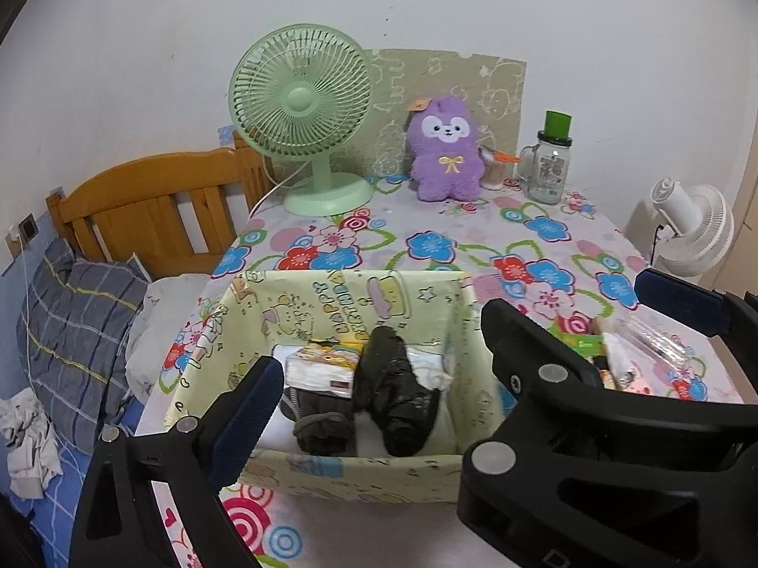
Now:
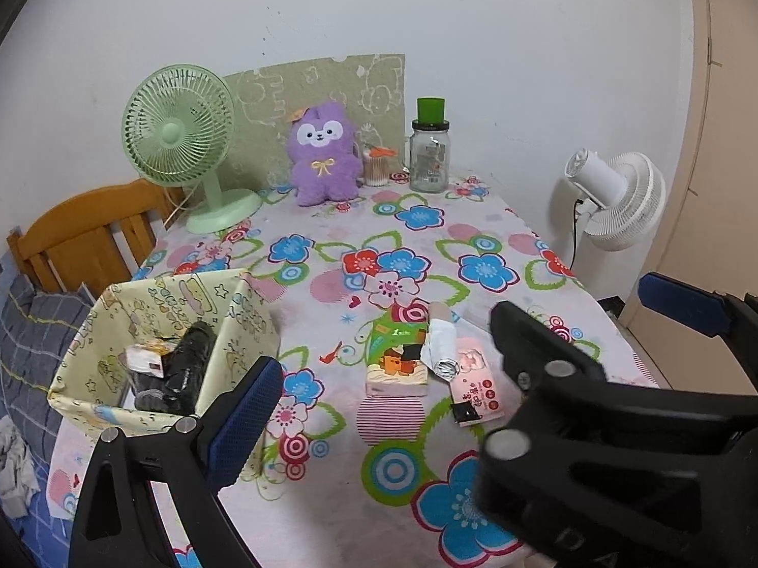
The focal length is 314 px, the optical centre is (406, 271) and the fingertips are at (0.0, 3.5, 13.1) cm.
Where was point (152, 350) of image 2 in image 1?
[335, 364]
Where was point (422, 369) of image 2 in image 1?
[609, 378]
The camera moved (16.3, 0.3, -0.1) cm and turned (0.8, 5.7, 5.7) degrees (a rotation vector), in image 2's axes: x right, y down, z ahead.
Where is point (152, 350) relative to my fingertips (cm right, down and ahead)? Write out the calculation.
In image 1: (335, 364)
Lens distortion: too large to triangulate
Depth ≈ 20.4 cm
Right of the camera ≈ -22.6 cm
Down from the camera ≈ 7.0 cm
From the fingertips = (right, down, depth) - fingertips = (-22.6, 7.0, 20.4) - (0.0, 3.5, 13.1) = (-22.6, 3.5, 7.3) cm
Is that point where the fingertips would close? no
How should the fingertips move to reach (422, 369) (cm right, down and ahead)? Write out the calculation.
In image 1: (609, 378)
Lens distortion: too large to triangulate
Depth ≈ 25.5 cm
Right of the camera ≈ 1.4 cm
Down from the camera ≈ 8.2 cm
From the fingertips = (right, down, depth) - fingertips = (1.4, 8.2, 25.5) - (0.0, 3.5, 13.1) = (1.4, 4.7, 12.4) cm
Is that point where the fingertips would close? no
